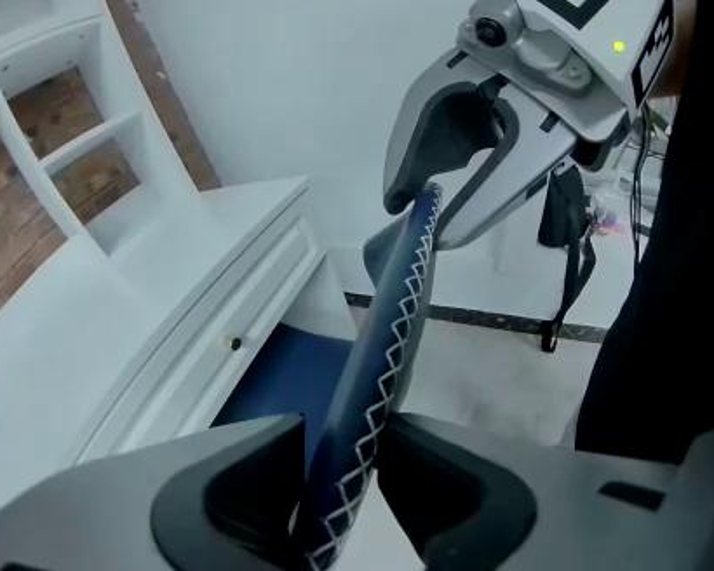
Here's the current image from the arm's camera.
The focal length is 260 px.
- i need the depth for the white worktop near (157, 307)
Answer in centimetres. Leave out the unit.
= 27.0
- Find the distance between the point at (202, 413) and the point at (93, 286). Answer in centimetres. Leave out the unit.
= 35.4
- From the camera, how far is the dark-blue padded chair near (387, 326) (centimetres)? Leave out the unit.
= 11.8
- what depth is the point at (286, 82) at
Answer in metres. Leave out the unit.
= 0.622
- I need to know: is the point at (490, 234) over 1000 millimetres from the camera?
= no
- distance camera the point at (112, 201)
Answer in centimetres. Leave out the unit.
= 60.1
